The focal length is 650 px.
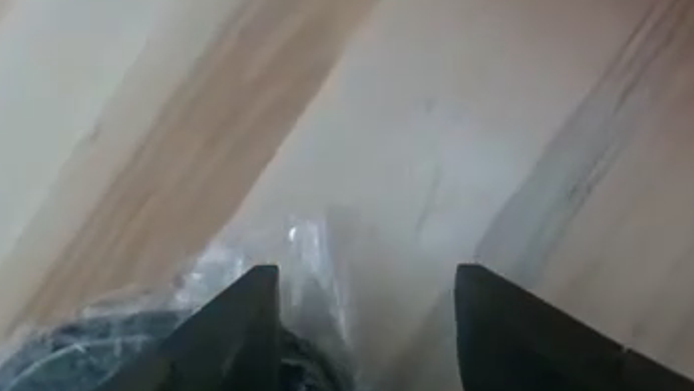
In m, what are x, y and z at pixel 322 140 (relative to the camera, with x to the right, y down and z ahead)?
(-0.005, -0.011, 0.130)

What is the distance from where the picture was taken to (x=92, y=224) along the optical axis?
0.145 metres

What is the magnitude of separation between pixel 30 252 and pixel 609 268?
12.5cm

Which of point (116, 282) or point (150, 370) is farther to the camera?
point (116, 282)

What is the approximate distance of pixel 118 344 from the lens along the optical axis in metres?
0.137

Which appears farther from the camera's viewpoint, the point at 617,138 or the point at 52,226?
the point at 52,226

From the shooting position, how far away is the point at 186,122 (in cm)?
14.1

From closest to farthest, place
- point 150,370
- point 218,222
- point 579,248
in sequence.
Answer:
point 150,370 → point 579,248 → point 218,222

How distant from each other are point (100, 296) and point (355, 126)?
69 mm

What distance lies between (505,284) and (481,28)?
5.1 centimetres

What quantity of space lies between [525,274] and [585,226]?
0.013 meters

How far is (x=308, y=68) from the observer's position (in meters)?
0.133

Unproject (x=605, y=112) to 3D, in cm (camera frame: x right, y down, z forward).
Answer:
(4.5, -1.4, 11.4)

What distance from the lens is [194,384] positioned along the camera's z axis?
2.55 inches

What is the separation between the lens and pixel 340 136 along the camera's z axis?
0.424 feet

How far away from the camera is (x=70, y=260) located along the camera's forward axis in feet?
0.479

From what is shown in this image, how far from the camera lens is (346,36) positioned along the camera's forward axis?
0.431 ft

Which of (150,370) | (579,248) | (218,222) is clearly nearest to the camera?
(150,370)

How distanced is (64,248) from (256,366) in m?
0.086

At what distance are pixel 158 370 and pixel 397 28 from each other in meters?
0.085

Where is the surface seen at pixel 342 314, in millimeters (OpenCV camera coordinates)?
(-1, 23, 124)

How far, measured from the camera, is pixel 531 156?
117 millimetres

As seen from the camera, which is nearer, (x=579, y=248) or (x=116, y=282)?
(x=579, y=248)
